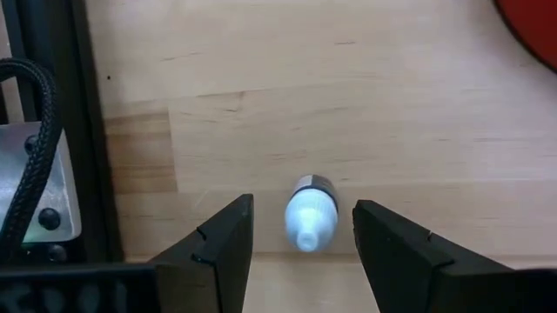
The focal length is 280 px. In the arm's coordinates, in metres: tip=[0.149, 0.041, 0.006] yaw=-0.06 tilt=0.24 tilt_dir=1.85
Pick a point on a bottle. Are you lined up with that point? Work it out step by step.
Bottle: at (312, 209)
Where the gripper would land: (306, 208)
Offset right in the picture: about 0.002 m
Offset up in the picture: about 0.005 m
Picture right, in the arm's axes = (cos(yaw), sin(yaw)) = (cos(-0.06), sin(-0.06)) = (0.998, -0.060)
Picture up, in the arm's axes = (-sin(yaw), cos(yaw)) = (0.060, 0.998)
Move = offset right * picture right + offset up * picture up = 0.002 * (0.998, -0.060) + 0.005 * (0.060, 0.998) = (0.002, 0.005) m
Target = tip + move = (0.149, 0.041) + (0.002, 0.005) = (0.151, 0.046) m
Length of the move = sqrt(0.002^2 + 0.005^2) = 0.005 m
Lined up (within 0.02 m)? 0.005 < 0.02, so yes
